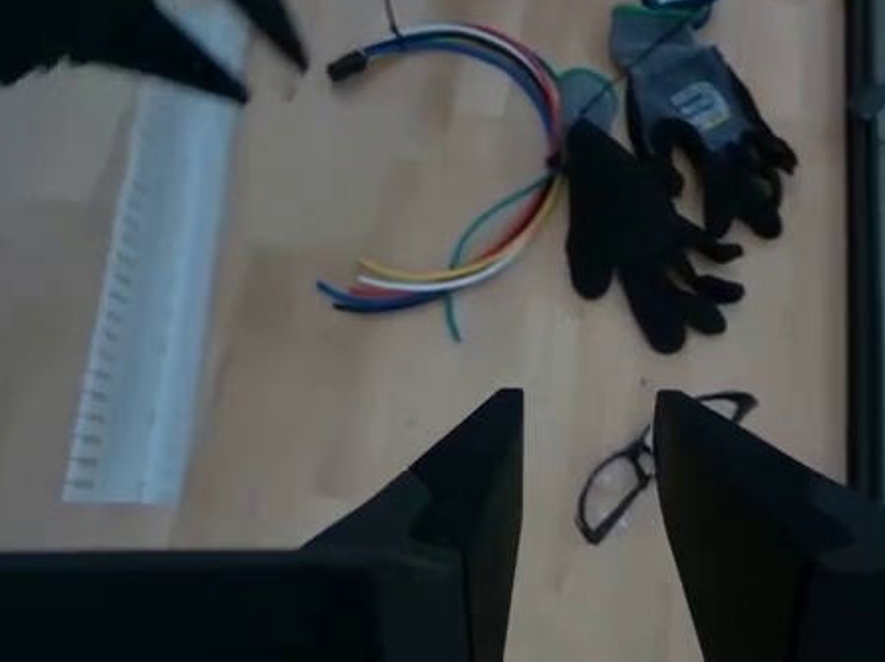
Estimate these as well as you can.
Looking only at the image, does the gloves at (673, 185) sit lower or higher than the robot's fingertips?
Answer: Higher.
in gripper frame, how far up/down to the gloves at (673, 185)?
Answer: 40 mm down.
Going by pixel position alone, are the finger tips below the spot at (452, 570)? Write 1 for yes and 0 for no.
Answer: 0.
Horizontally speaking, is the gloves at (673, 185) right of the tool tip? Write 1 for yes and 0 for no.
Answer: 1
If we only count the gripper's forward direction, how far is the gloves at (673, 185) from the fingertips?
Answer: About 434 mm.
